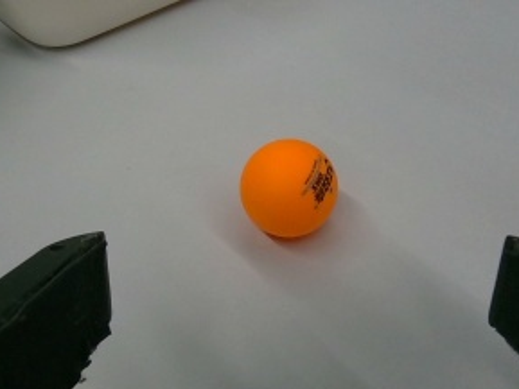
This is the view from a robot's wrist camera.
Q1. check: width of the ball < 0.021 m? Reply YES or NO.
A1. NO

